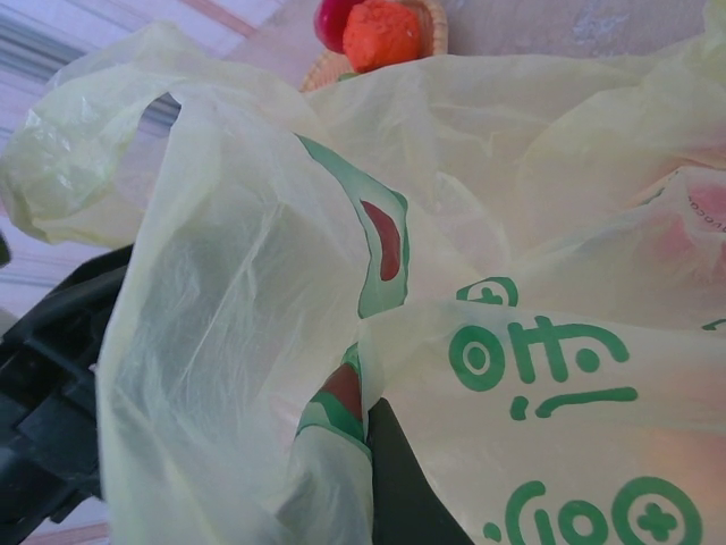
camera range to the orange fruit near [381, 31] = 32.6 centimeters
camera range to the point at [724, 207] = 18.6 centimeters
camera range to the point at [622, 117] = 22.2 centimeters
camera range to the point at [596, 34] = 27.1 centimeters
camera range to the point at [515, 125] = 27.8 centimeters
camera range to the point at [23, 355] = 13.8 centimeters
